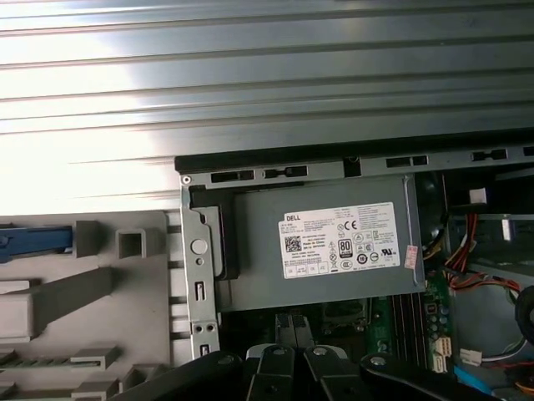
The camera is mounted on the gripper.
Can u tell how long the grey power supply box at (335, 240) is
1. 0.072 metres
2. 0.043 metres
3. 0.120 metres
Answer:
3.
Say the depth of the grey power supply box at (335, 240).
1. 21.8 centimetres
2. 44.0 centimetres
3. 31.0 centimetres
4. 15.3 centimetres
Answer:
1.
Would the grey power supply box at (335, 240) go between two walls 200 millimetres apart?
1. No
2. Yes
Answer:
2.
